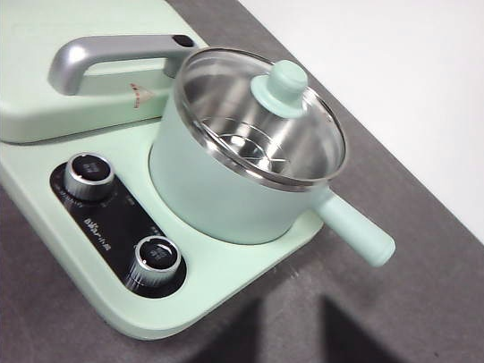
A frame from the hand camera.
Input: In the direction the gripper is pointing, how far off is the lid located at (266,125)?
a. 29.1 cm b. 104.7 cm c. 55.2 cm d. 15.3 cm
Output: a
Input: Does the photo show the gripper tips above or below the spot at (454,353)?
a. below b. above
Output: b
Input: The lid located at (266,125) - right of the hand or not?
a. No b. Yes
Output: a
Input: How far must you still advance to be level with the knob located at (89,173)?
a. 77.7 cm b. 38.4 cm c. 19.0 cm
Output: c
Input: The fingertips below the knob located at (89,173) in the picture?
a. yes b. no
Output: a
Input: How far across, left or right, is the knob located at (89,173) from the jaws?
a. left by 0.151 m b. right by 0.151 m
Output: a
